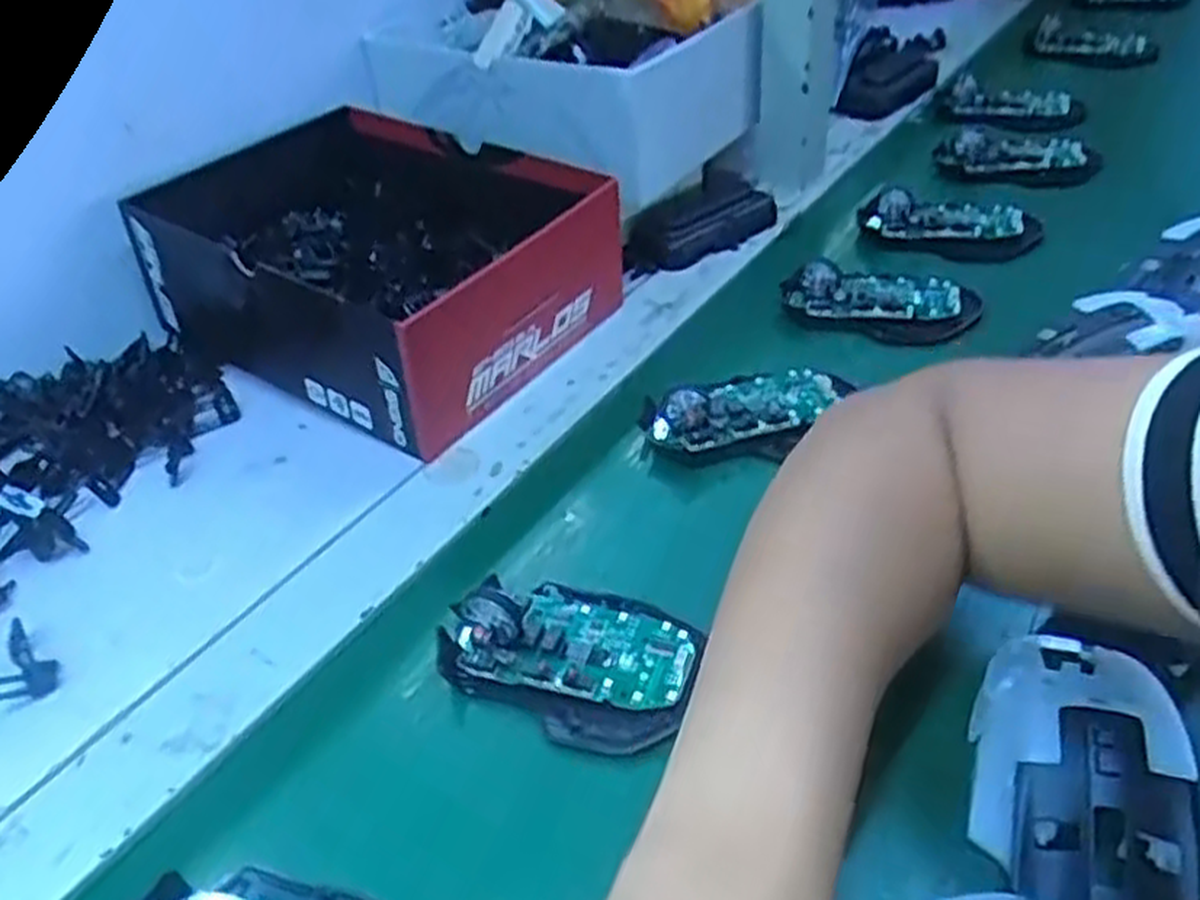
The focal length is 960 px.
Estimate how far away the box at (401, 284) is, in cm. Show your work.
Opposite edges: (117, 204), (590, 332)
Physical size: about 30.6 cm
Apparent size = sqrt((590 - 117)^2 + (332 - 204)^2) = 490 px
Depth = focal length * physical size / apparent size = 960 * 30.6 / 490 = 60.0 cm
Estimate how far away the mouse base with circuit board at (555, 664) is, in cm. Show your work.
Opposite edges: (436, 632), (689, 696)
Physical size: about 10.9 cm
Apparent size = sqrt((689 - 436)^2 + (696 - 632)^2) = 261 px
Depth = focal length * physical size / apparent size = 960 * 10.9 / 261 = 40.1 cm
